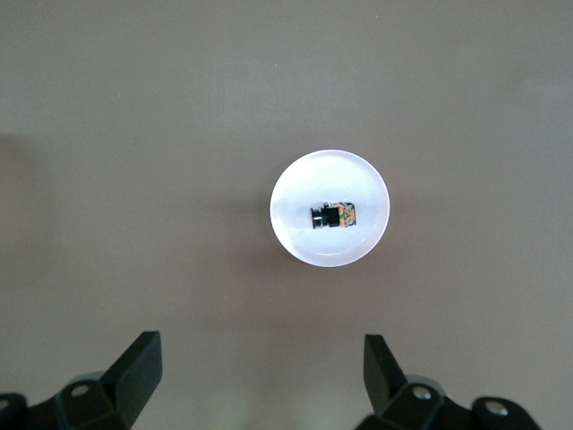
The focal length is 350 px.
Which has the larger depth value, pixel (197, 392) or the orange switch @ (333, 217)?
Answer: Farther: pixel (197, 392)
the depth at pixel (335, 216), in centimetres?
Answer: Looks like 52.9 centimetres.
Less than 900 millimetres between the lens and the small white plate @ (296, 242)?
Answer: yes
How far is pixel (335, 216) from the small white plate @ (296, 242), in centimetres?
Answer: About 8.0 centimetres.
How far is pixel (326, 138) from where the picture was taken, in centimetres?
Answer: Roughly 53.3 centimetres from the viewpoint.
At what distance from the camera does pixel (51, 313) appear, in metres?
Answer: I'd say 0.602 metres.
